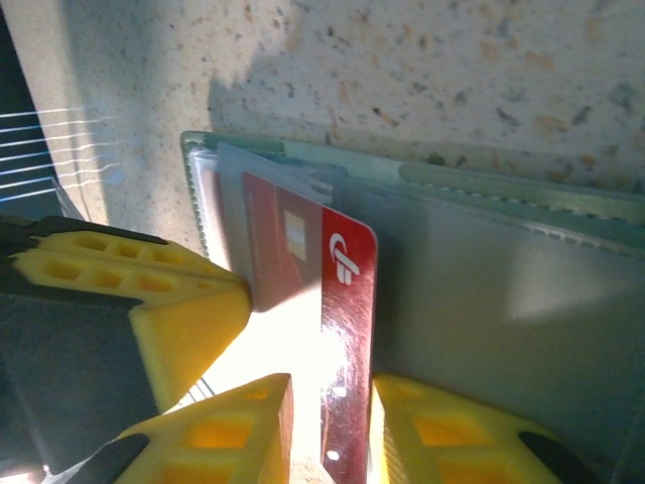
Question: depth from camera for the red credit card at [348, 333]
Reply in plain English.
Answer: The depth at the red credit card at [348, 333] is 3.5 inches.

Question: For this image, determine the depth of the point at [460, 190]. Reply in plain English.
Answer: The camera sees the point at [460, 190] at a depth of 2.8 inches.

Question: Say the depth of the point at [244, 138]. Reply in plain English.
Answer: From the viewpoint of this photo, the point at [244, 138] is 4.9 inches away.

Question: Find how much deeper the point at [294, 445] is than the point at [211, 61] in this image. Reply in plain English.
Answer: The depth of the point at [294, 445] minus the depth of the point at [211, 61] comes out to 1.7 inches.

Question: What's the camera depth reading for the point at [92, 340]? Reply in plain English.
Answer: The photo places the point at [92, 340] at a depth of 3.8 inches.

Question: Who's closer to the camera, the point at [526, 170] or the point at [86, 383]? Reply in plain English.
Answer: In the comparison between the point at [526, 170] and the point at [86, 383], the closer to the camera is the point at [526, 170].

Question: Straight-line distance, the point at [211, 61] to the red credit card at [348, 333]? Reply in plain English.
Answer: The segment joining the point at [211, 61] and the red credit card at [348, 333] has a length of 3.8 inches.

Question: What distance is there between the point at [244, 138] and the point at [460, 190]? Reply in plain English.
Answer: The segment joining the point at [244, 138] and the point at [460, 190] has a length of 3.0 inches.

